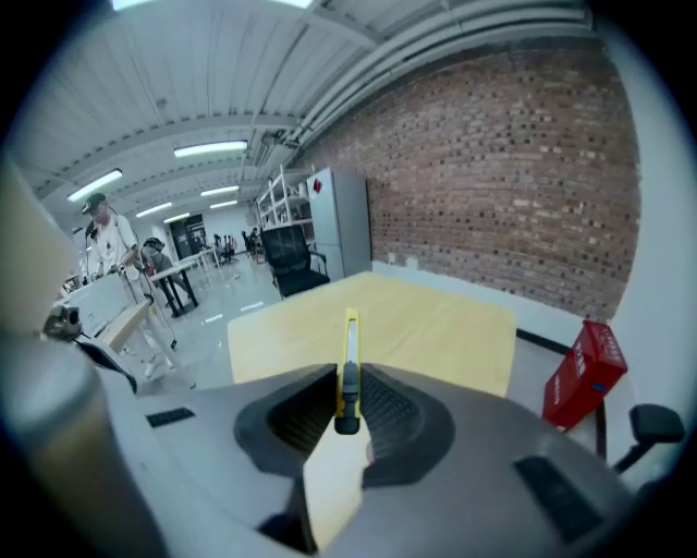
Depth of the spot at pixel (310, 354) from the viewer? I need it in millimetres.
304 mm

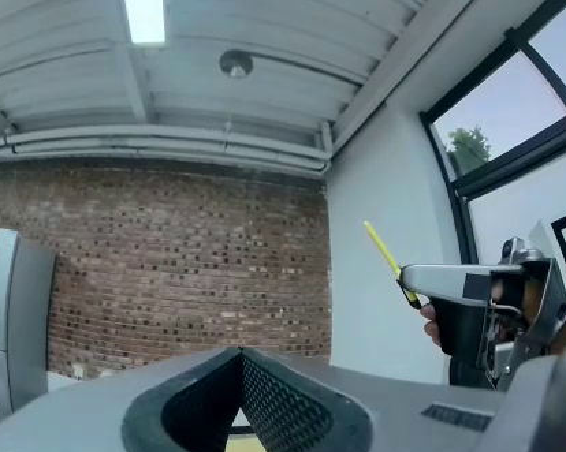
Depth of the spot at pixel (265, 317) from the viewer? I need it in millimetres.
1675 mm

